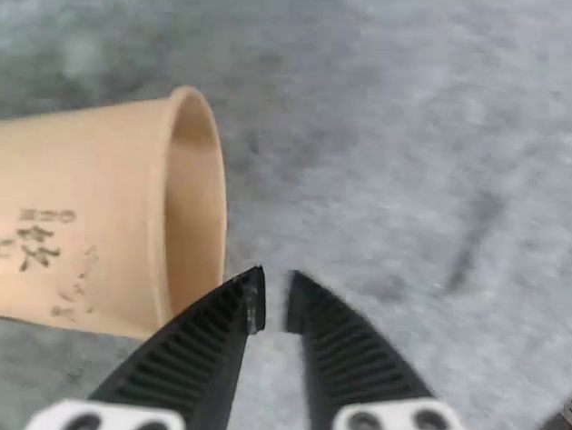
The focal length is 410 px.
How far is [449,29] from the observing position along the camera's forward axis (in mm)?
163

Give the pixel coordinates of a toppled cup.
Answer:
[106,225]

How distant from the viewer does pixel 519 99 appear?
0.549 ft

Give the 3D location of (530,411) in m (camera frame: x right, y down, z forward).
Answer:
(0.113, 0.091, 0.186)

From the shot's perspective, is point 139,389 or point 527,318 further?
point 527,318

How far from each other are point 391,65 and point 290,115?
4.5cm

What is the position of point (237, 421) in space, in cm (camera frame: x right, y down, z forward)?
(-2.1, 8.9, 17.8)

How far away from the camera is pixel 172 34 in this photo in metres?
0.160

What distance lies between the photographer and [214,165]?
6.06 inches

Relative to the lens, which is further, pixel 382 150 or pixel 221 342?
pixel 382 150

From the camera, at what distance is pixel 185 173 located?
153mm

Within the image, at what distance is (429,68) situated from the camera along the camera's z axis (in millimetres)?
164

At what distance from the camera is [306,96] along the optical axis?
16.2cm

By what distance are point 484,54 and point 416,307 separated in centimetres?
10.8

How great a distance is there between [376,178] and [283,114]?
46 millimetres

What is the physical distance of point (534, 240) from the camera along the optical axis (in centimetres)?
17.5

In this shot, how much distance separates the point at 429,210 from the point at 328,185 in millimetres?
45

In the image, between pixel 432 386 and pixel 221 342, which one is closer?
pixel 221 342
